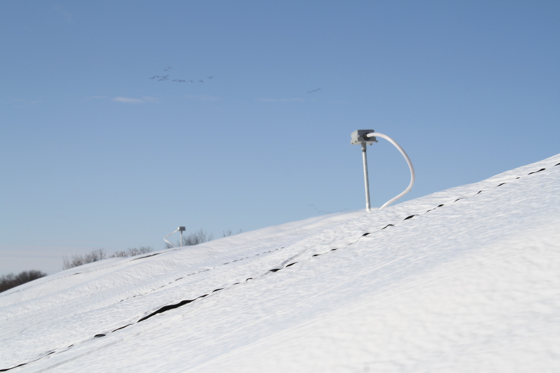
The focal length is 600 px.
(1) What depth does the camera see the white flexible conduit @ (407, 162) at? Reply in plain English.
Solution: The white flexible conduit @ (407, 162) lies at roughly 4.88 m from the camera.
